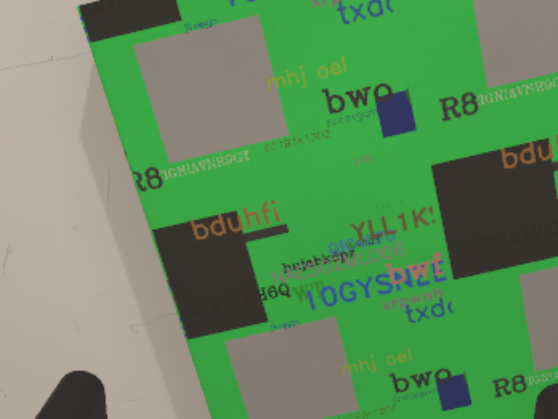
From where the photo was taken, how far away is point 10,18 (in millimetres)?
222

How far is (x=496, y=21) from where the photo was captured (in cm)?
19.0

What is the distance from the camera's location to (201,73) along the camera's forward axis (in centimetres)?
19.9

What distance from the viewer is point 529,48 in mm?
192

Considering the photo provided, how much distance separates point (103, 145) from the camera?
0.770 ft

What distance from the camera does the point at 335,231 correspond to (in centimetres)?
21.3

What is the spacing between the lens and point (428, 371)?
0.227m

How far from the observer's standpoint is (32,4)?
221 mm

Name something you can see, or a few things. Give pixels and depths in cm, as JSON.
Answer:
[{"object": "book", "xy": [371, 214], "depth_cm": 21.0}]

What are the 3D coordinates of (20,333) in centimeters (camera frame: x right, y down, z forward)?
(-9.6, 4.6, 25.9)

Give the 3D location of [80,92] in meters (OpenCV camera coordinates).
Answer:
(-0.067, -0.040, 0.229)
